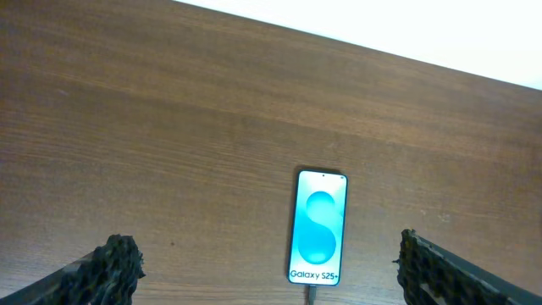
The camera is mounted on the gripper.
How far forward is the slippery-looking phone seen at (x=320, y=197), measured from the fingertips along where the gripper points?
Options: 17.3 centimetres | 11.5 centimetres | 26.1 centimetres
26.1 centimetres
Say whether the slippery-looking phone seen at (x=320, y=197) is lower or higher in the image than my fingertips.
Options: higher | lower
higher
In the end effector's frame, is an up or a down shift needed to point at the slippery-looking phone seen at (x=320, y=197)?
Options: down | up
down
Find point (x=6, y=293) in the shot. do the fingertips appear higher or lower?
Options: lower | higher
higher
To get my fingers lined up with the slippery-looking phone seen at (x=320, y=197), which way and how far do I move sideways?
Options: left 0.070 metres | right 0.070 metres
right 0.070 metres
